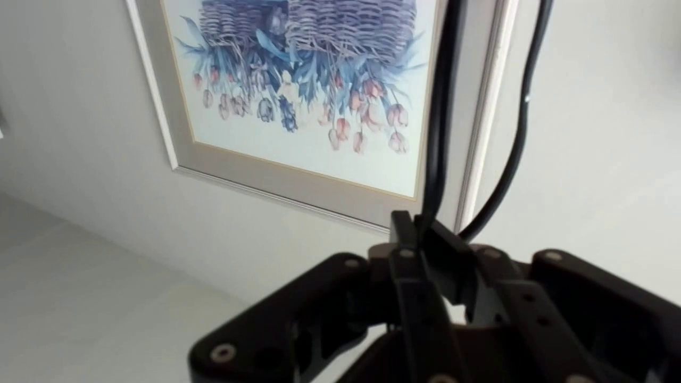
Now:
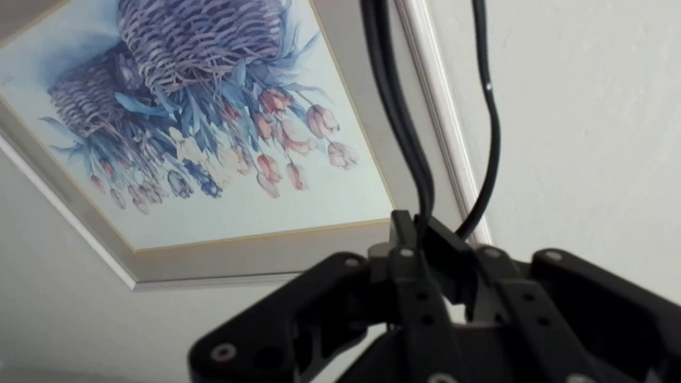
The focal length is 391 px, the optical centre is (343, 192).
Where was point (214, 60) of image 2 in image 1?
[346, 45]
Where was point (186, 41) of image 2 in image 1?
[334, 24]
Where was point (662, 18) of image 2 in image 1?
[618, 149]
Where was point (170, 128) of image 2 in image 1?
[284, 71]
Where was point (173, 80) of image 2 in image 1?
[308, 42]
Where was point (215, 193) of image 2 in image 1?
[290, 128]
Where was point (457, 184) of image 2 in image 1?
[464, 193]
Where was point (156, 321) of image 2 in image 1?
[173, 201]
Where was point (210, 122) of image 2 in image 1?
[318, 81]
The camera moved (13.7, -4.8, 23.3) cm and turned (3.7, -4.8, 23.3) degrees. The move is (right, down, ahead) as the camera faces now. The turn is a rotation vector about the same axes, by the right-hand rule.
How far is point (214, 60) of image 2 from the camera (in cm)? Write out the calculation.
Match in image 1: (346, 45)
Lens distortion: small
Corrected for the turn = (346, 45) rotated by (-3.7, 4.8, -23.3) degrees = (325, 77)
Shift in x = 325 - 214 = 111 px
Pixels from centre = 325 - 343 = -18 px
Depth = (focal length * move right - pixels from centre * move ahead) / shift = (391 * 13.7 - (-18) * 23.3) / 111 = (5356.7 - (-419.4)) / 111 = 5776.1 / 111 = 52.0 cm
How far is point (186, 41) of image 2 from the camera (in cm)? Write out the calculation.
Match in image 1: (334, 24)
Lens distortion: small
Corrected for the turn = (334, 24) rotated by (-3.7, 4.8, -23.3) degrees = (307, 63)
Shift in x = 307 - 186 = 121 px
Pixels from centre = 307 - 343 = -36 px
Depth = (focal length * move right - pixels from centre * move ahead) / shift = (391 * 13.7 - (-36) * 23.3) / 121 = (5356.7 - (-838.8)) / 121 = 6195.5 / 121 = 51.2 cm
